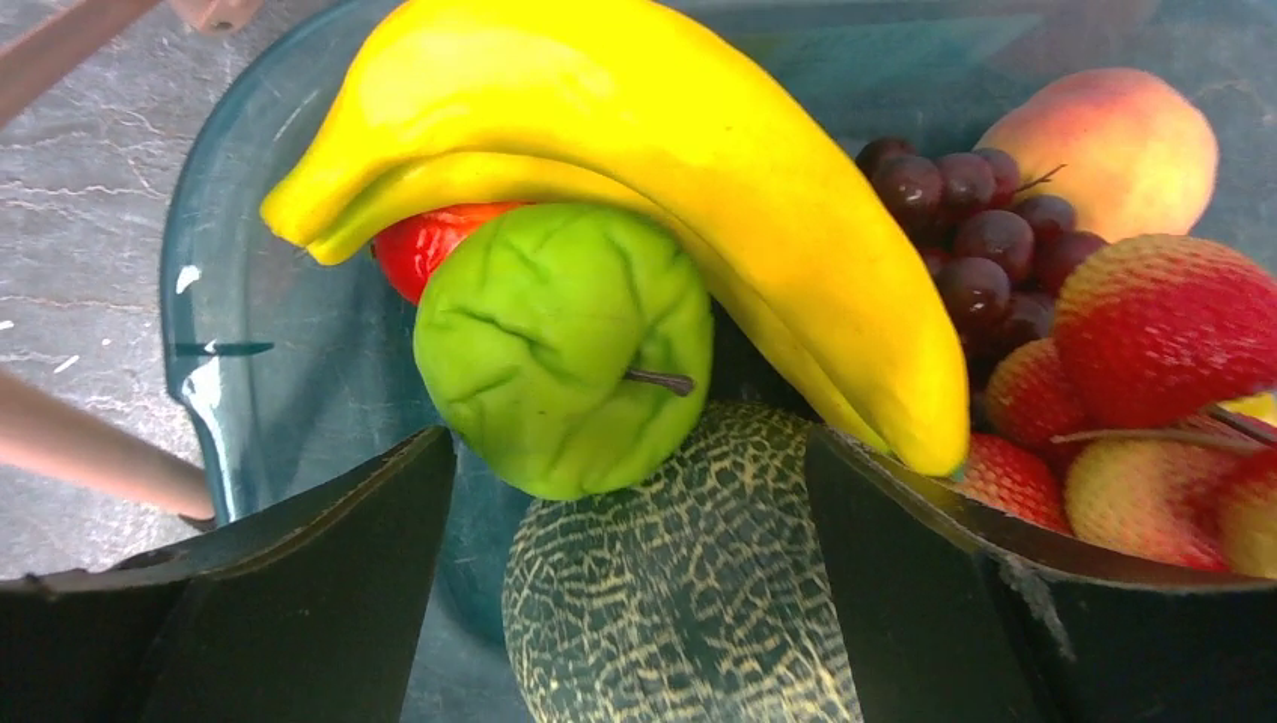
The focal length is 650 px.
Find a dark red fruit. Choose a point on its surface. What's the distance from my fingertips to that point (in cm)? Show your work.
Where the fingertips would meet: at (630, 439), depth ≈ 14.9 cm
Dark red fruit: at (996, 234), depth ≈ 18.1 cm
Ahead = object depth − fingertip depth = 18.1 − 14.9 = 3.2 cm
Right of the fingertips ≈ 10.2 cm
Down from the fingertips ≈ -5.3 cm
Distance = √(ahead² + right² + down²) = √(3.2² + 10.2² + (-5.3)²) = 11.9 cm
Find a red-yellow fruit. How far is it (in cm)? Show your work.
Position in the image: (1163, 332)
Edges: (1164, 235), (1164, 424)
Apparent size = 424 − 235 = 189 px
Actual size ≈ 3.8 cm
Distance from the camera = focal length × actual size ÷ apparent size = 650 × 3.8 ÷ 189 = 13.1 cm
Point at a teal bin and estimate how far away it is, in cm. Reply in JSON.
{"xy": [303, 399], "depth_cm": 22.1}
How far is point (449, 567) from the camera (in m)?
0.24
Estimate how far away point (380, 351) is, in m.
0.23
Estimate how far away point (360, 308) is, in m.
0.22
